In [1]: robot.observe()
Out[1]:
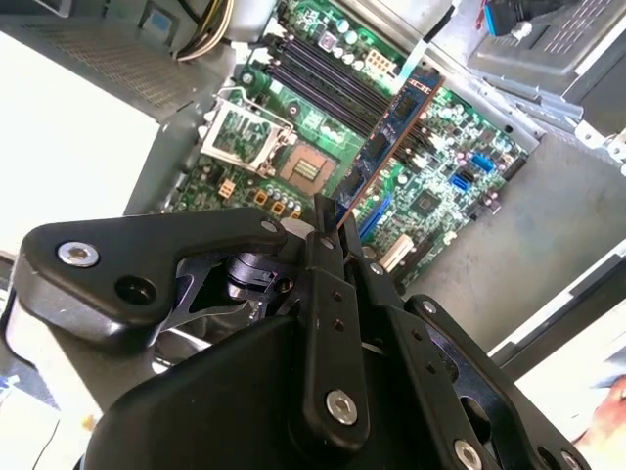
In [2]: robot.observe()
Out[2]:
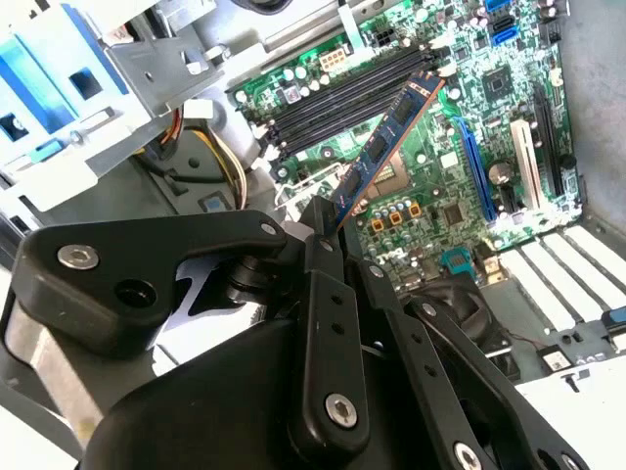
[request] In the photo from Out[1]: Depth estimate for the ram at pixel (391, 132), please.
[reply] 5.5 inches
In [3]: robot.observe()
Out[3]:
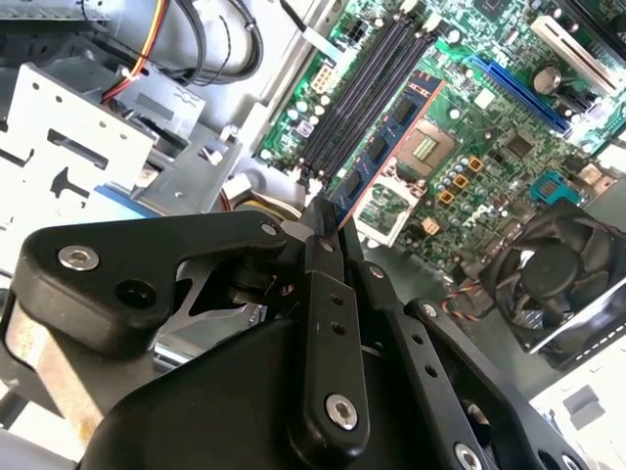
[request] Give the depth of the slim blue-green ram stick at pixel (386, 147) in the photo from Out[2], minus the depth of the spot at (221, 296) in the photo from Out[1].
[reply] 1.2 inches
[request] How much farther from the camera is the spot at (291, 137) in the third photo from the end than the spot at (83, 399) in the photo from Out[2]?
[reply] 10.5 inches
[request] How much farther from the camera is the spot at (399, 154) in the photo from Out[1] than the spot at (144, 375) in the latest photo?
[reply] 10.4 inches
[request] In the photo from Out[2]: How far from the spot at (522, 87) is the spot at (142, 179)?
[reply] 13.0 inches
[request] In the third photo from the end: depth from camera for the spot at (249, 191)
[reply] 14.0 inches
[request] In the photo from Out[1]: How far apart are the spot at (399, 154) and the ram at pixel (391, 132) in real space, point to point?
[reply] 7.9 inches
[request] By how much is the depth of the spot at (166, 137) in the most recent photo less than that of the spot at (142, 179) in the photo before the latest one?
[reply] 2.4 inches
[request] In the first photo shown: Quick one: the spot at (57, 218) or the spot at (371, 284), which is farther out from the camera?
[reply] the spot at (57, 218)
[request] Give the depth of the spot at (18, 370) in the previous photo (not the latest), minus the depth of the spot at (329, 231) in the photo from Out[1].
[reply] -2.4 inches
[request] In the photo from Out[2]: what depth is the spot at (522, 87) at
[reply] 12.1 inches
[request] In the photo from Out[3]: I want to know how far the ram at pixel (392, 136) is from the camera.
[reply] 5.5 inches
